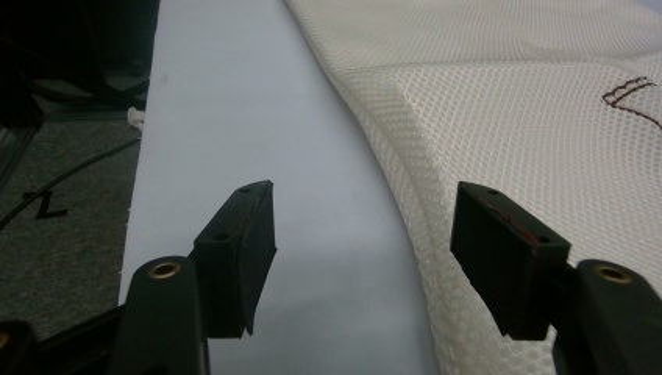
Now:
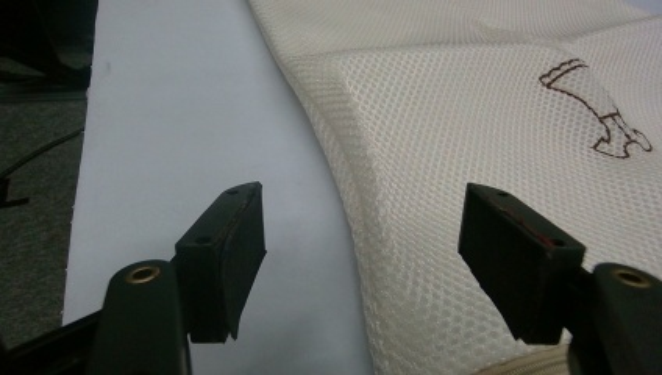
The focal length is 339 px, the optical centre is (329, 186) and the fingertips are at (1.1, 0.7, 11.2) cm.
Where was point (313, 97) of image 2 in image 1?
[369, 109]
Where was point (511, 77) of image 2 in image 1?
[572, 94]
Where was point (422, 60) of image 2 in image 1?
[480, 75]
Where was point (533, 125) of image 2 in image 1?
[599, 145]
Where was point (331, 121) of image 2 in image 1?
[390, 132]
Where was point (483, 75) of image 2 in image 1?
[543, 92]
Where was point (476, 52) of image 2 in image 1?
[536, 68]
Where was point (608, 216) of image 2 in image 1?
out of view
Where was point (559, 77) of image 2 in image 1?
[625, 95]
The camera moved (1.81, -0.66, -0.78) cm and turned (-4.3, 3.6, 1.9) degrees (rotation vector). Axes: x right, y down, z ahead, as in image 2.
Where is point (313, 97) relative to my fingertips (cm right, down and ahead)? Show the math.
Same point in image 1: (369, 109)
Lens distortion: small
With the camera's turn undone = (369, 109) rotated by (4.3, -3.6, -1.9) degrees = (345, 81)
Shift in x = 345 - 313 = 32 px
Pixels from centre = 345 - 329 = 16 px
Depth = (focal length * move right - pixels from centre * move ahead) / shift = (339 * 1.81 - 16 * (-0.78)) / 32 = (613.59 - (-12.48)) / 32 = 626.07 / 32 = 19.6 cm
Right of the camera = (x - centre x) * depth / focal length = (313 - 329) * 19.6 / 339 = -0.9 cm
Down from the camera = (y - centre y) * depth / focal length = (97 - 186) * 19.6 / 339 = -5.1 cm
From the fingertips = (right, down, depth) - fingertips = (-0.9, -5.1, 19.6) - (1.1, 0.7, 11.2) = (-2.0, -5.8, 8.4) cm
Would the fingertips close on that exact spot? no
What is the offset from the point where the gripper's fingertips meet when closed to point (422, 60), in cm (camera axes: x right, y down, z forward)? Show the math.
Same point in image 1: (480, 75)
Lens distortion: small
With the camera's turn undone = (480, 75) rotated by (4.3, -3.6, -1.9) degrees = (455, 45)
Shift in x = 455 - 422 = 33 px
Pixels from centre = 455 - 329 = 126 px
Depth = (focal length * move right - pixels from centre * move ahead) / shift = (339 * 1.81 - 126 * (-0.78)) / 33 = (613.59 - (-98.28)) / 33 = 711.87 / 33 = 21.6 cm
Right of the camera = (x - centre x) * depth / focal length = (422 - 329) * 21.6 / 339 = 5.9 cm
Down from the camera = (y - centre y) * depth / focal length = (60 - 186) * 21.6 / 339 = -8.0 cm
From the fingertips = (right, down, depth) - fingertips = (5.9, -8.0, 21.6) - (1.1, 0.7, 11.2) = (4.8, -8.7, 10.4) cm
Would the fingertips close on that exact spot? no
